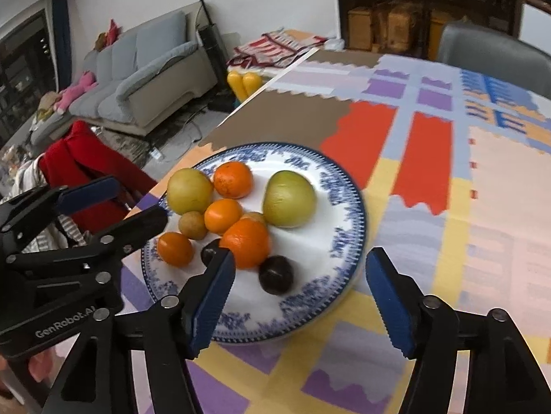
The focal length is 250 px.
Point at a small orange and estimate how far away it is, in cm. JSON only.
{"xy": [247, 238], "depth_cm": 17.0}
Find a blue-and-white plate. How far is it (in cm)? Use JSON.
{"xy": [325, 250], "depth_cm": 19.8}
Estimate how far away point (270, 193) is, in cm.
19.6
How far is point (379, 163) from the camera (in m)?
0.267
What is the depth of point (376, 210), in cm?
22.6
